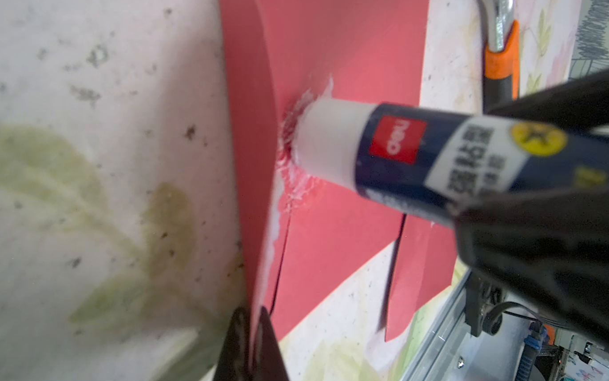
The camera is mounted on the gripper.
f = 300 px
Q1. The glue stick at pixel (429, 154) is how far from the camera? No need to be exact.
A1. 71 millimetres

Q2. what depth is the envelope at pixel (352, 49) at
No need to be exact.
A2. 106 millimetres

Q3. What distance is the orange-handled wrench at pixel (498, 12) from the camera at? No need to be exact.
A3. 178 millimetres

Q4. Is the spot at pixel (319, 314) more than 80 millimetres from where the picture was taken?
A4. yes

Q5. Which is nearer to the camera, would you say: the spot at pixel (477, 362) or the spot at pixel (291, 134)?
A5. the spot at pixel (291, 134)

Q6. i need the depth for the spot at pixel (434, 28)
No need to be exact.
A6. 150 millimetres

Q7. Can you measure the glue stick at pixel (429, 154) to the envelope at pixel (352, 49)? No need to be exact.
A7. 54 millimetres

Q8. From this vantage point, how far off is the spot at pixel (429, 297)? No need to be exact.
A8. 230 millimetres

